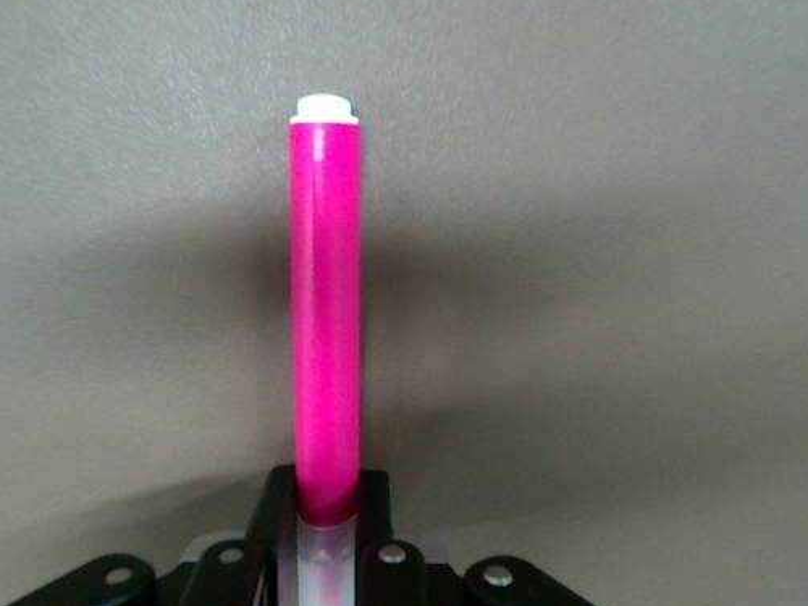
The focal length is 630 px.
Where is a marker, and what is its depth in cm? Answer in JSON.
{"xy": [322, 128], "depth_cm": 12.2}
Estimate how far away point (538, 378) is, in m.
0.15
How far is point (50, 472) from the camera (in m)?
0.14
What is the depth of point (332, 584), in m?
0.15
